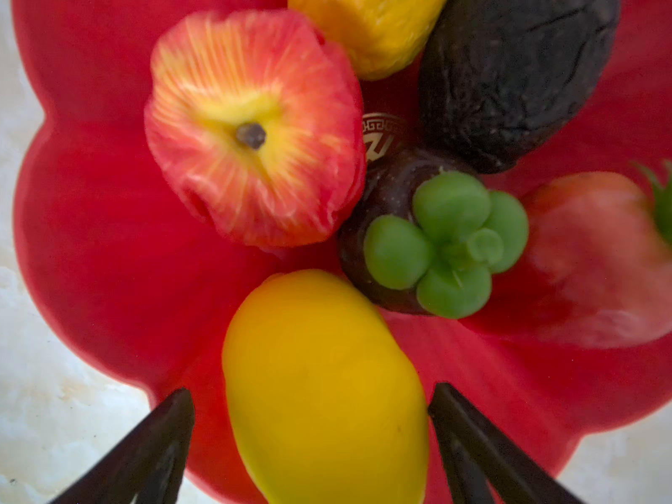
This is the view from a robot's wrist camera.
| 3D dist the spot at (x=371, y=445) to the spot at (x=171, y=387) (cm) | 7.1 |
| nearer of the spot at (x=407, y=152) and the spot at (x=216, y=287) | spot at (x=407, y=152) |
| nearest pick (the spot at (x=600, y=473), the spot at (x=171, y=387)) | spot at (x=171, y=387) |
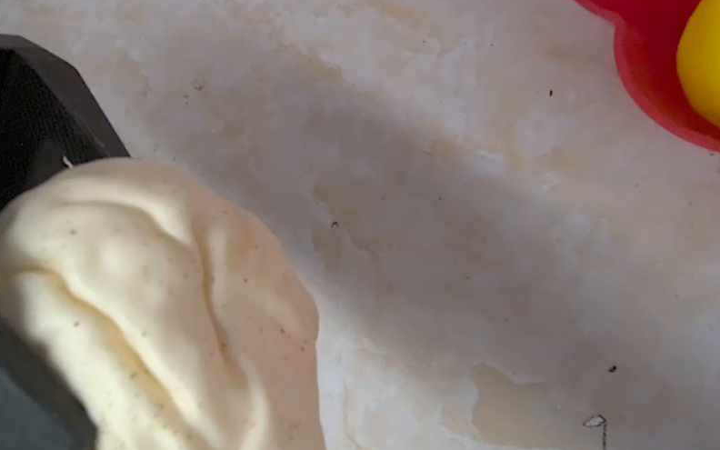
| 3D dist the spot at (x=505, y=225) to the spot at (x=90, y=148) (cm) | 19.2 |
| nearer of the spot at (x=90, y=148) and the spot at (x=380, y=424) | spot at (x=90, y=148) |
| nearest pick (the spot at (x=581, y=102), the spot at (x=192, y=76)) | spot at (x=581, y=102) |
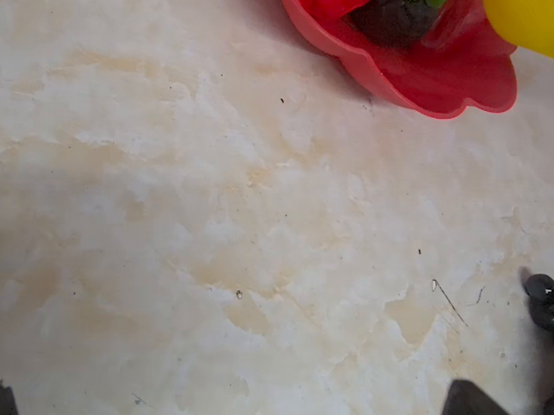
| 3D dist the spot at (x=361, y=292) to the spot at (x=72, y=304) (cm) | 16.1 |
| nearer of the spot at (x=159, y=183) and the spot at (x=29, y=165) | spot at (x=29, y=165) |
| nearest pick (the spot at (x=30, y=49), the spot at (x=355, y=375)) | spot at (x=30, y=49) |
